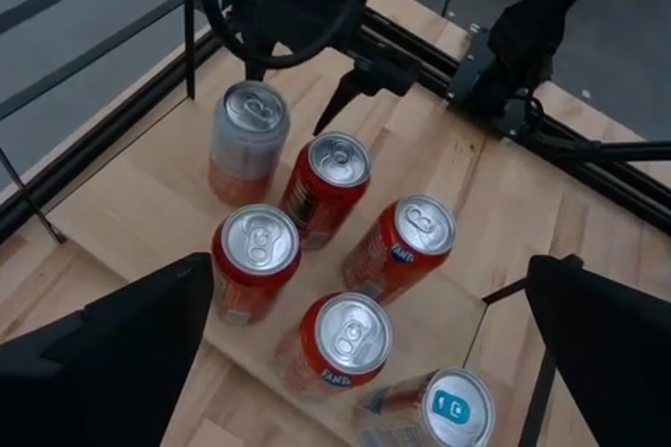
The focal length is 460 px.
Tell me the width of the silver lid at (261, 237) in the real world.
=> I'd put it at 5.0 cm.
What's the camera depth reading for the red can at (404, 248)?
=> About 36.0 cm.
